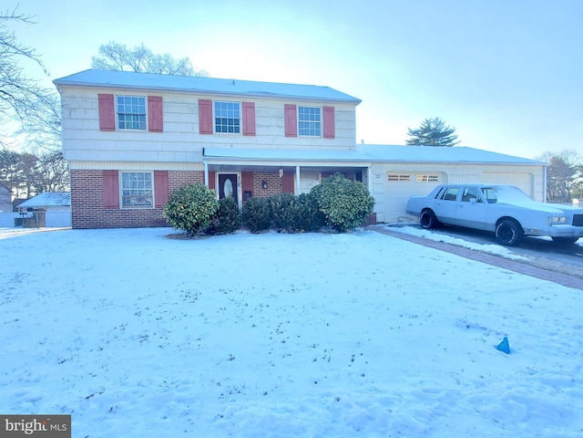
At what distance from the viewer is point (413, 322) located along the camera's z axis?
4145 millimetres

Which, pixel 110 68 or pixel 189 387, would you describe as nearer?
pixel 189 387

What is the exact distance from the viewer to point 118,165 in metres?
13.2

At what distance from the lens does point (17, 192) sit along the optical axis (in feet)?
138

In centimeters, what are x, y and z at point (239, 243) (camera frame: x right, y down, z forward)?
(-140, 64, 889)

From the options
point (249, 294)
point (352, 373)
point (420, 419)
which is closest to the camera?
point (420, 419)

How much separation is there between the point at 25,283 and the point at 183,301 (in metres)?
2.95

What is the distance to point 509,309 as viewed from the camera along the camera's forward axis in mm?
4582

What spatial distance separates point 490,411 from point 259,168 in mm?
12806

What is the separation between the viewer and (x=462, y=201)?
10.8 m

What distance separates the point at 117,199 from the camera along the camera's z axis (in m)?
13.2

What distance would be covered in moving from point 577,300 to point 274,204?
779cm

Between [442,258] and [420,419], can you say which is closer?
[420,419]

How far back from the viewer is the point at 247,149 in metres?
14.1

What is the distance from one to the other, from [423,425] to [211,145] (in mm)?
13127

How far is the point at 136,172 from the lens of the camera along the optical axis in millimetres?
13383

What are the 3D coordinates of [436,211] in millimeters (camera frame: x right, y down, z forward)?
(5173, -276, 11883)

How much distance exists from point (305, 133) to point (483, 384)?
43.2 ft

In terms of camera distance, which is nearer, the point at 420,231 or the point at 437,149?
the point at 420,231

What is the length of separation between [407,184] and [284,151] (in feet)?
19.1

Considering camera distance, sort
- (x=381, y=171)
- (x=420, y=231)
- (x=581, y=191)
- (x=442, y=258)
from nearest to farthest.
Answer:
(x=442, y=258) → (x=420, y=231) → (x=381, y=171) → (x=581, y=191)

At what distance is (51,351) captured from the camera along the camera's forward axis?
3.38 metres

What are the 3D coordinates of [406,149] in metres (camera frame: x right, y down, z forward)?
(6.21, -3.76, 17.98)
